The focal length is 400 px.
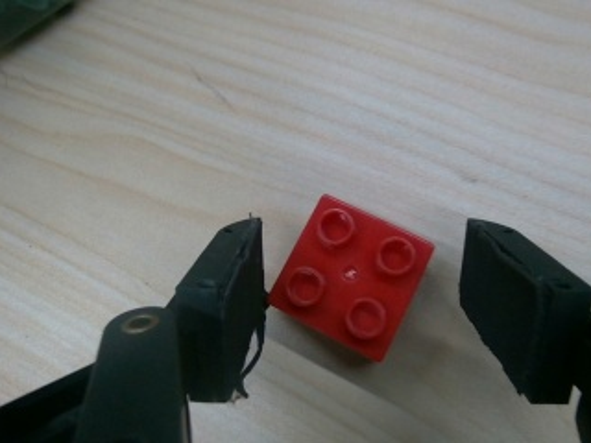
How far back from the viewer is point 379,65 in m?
0.134

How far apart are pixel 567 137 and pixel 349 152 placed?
0.068 m

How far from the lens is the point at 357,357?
0.365 ft

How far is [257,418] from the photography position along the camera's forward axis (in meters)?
0.112

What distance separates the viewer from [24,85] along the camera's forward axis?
155mm

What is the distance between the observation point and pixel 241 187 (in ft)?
0.428

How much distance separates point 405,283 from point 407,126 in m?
0.056

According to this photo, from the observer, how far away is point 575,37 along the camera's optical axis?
4.91 inches

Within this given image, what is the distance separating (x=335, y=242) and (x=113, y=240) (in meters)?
0.076

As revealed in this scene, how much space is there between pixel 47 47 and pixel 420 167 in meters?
0.145

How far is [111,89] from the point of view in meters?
0.148

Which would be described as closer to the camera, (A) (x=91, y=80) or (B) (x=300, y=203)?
(B) (x=300, y=203)

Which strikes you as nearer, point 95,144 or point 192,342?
point 192,342

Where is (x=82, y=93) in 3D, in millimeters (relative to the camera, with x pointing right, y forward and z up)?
(-76, 150, 46)

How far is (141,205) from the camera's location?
134 millimetres

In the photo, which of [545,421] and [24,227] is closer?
[545,421]

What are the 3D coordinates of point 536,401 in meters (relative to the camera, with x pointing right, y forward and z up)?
(0.043, 0.068, -0.032)

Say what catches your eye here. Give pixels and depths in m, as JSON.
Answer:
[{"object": "red four-stud brick", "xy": [353, 275], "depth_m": 0.098}]
